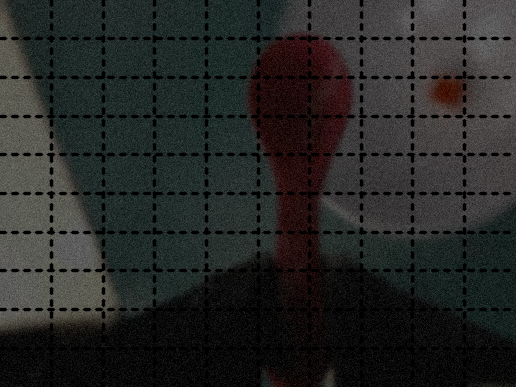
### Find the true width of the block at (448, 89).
1.5 centimetres

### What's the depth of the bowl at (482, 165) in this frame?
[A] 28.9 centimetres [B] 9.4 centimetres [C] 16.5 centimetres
A

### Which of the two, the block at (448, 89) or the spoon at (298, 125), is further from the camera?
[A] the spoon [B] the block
B

